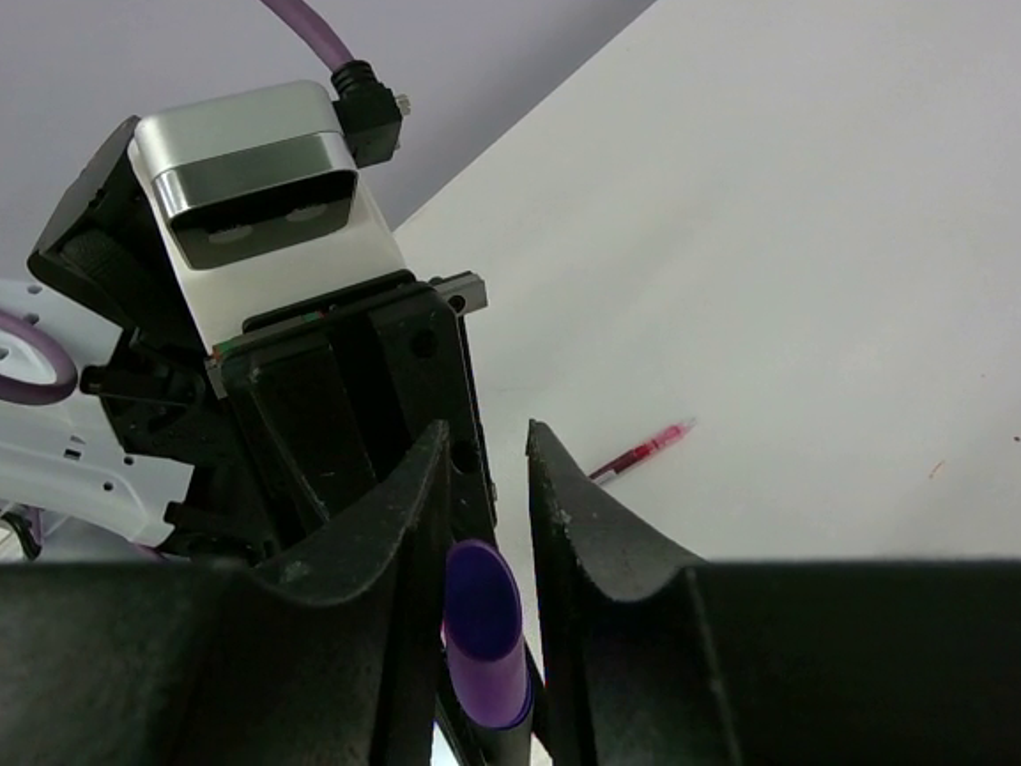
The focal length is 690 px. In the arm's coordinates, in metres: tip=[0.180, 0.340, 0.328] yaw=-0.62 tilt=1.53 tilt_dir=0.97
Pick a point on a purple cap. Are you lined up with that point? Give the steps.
Purple cap: at (482, 589)
Where the gripper would land if lowered vertically: (724, 699)
Offset right in the image ≈ -0.004 m
Offset up in the image ≈ -0.029 m (measured parallel to the ground, though from here the point appears above the landing spot)
Image right, in the arm's axes = (cos(yaw), sin(yaw)) = (cos(-0.62), sin(-0.62)) = (0.814, -0.581)
Image up, in the arm's axes = (-sin(yaw), cos(yaw)) = (0.581, 0.814)
Move = offset right × image right + offset up × image up = -0.004 × (0.814, -0.581) + (-0.029) × (0.581, 0.814) = (-0.020, -0.021) m
New position = tip + move = (0.180, 0.340) + (-0.020, -0.021) = (0.160, 0.319) m
Distance to move = √((-0.020)² + (-0.021)²) = 0.029 m
Lined up (within 0.02 m)? 0.029 ≥ 0.02, so no
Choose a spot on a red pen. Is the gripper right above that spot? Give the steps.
Red pen: at (678, 430)
Where the gripper would land if lowered vertically: (724, 699)
Offset right in the image ≈ 0.003 m
Offset up in the image ≈ 0.168 m
Image right, in the arm's axes = (cos(yaw), sin(yaw)) = (cos(-0.62), sin(-0.62)) = (0.814, -0.581)
Image up, in the arm's axes = (-sin(yaw), cos(yaw)) = (0.581, 0.814)
Move = offset right × image right + offset up × image up = 0.003 × (0.814, -0.581) + 0.168 × (0.581, 0.814) = (0.100, 0.135) m
New position = tip + move = (0.180, 0.340) + (0.100, 0.135) = (0.280, 0.475) m
Distance to move = √(0.100² + 0.135²) = 0.168 m
Lined up (within 0.02 m)? 0.168 ≥ 0.02, so no
